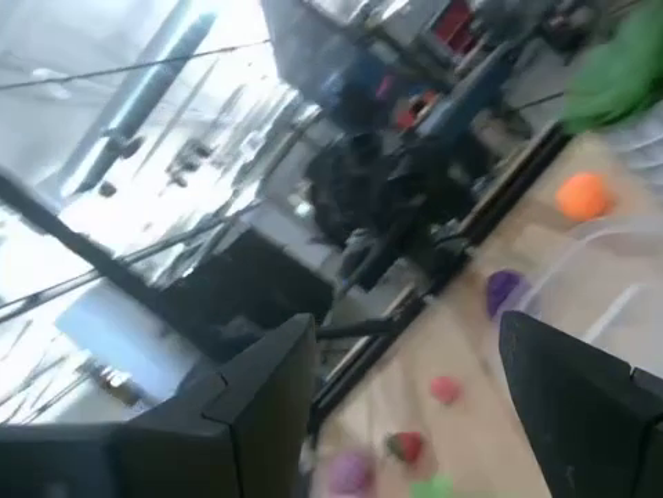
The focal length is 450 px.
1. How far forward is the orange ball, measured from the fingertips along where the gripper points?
38.2 cm.
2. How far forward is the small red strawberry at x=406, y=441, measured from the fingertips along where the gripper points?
28.0 cm.
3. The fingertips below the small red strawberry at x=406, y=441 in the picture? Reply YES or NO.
NO.
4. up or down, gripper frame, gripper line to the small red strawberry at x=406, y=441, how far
30.2 cm down.
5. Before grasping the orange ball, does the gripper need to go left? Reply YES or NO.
NO.
